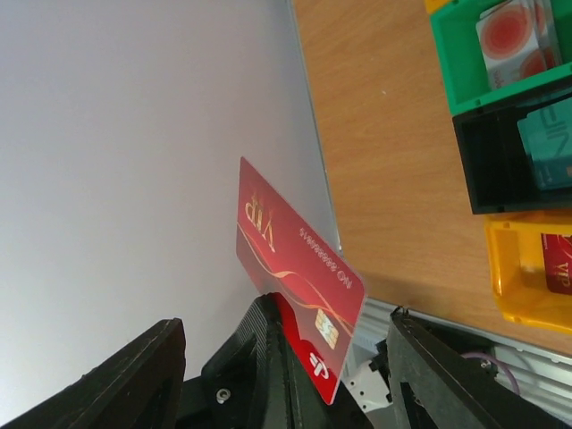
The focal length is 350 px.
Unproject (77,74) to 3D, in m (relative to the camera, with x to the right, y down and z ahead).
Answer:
(-0.362, -0.241, 0.611)

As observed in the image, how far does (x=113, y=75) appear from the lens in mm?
639

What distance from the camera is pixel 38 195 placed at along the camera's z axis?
0.583 m

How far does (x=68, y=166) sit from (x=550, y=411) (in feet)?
2.702

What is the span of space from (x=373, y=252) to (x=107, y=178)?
524mm

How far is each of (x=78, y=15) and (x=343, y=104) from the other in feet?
1.646

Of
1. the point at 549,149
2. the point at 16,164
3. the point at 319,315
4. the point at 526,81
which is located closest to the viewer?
the point at 319,315

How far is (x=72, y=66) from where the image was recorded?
0.607 metres

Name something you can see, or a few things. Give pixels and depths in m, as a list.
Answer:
- black bin (500, 170): 0.433 m
- teal card (550, 152): 0.387 m
- green bin (487, 63): 0.403 m

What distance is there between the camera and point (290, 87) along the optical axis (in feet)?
2.693

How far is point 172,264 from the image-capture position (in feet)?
2.264

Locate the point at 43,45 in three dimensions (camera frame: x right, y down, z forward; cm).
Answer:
(-40.5, -28.1, 58.6)

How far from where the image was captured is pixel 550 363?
457mm

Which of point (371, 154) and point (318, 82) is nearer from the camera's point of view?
point (371, 154)

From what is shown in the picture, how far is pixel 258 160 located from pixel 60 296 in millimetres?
457

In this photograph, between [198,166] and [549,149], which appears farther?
[198,166]

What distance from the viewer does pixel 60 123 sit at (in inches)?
23.56

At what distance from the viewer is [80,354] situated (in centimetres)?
61.3
